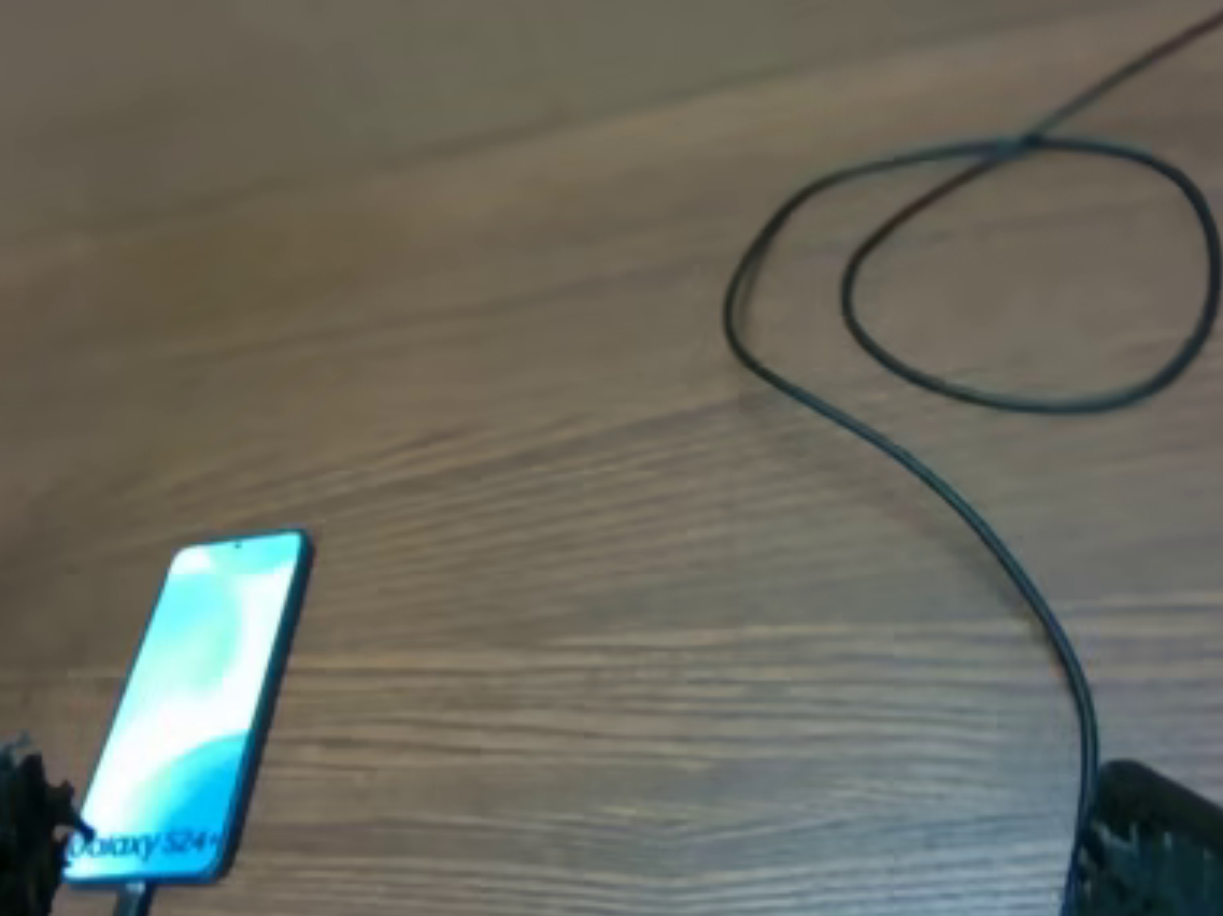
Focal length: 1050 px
the phone at 172,782 real-world length - 15 cm
